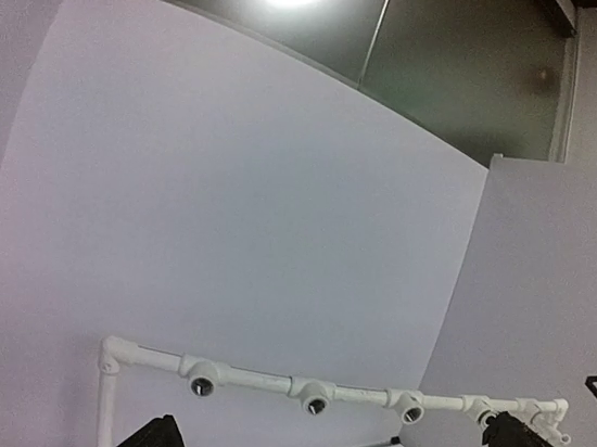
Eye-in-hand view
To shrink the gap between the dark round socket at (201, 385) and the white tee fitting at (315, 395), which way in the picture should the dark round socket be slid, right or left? right
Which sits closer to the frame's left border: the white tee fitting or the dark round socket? the dark round socket
